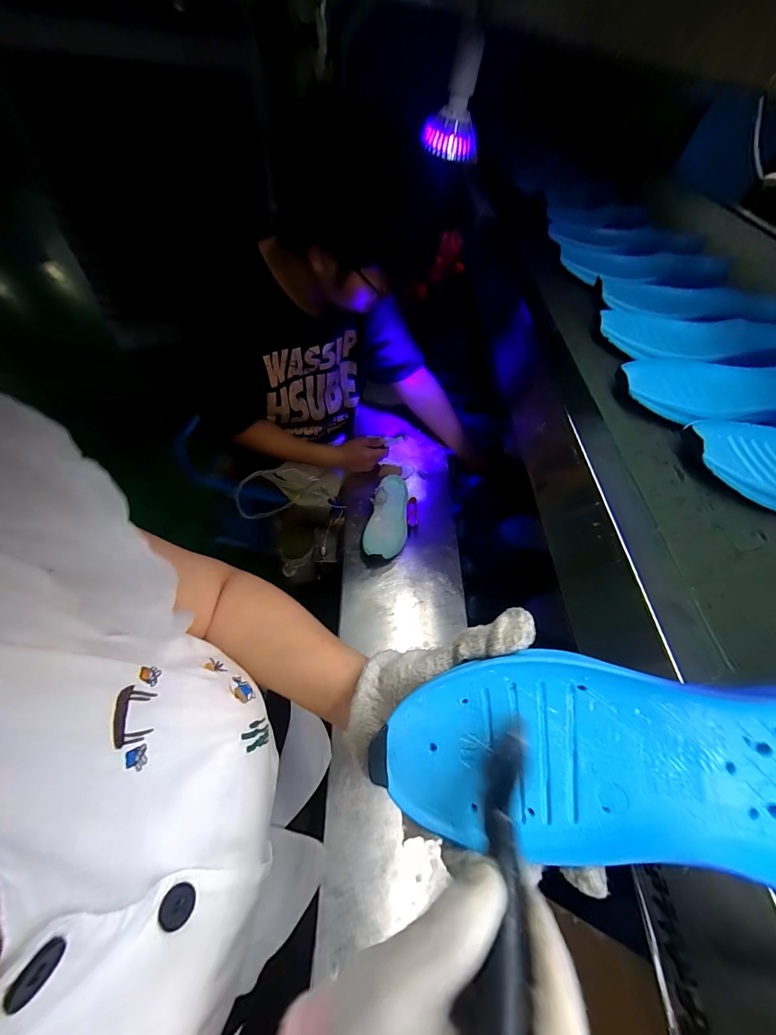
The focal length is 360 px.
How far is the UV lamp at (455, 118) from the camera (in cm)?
48.0
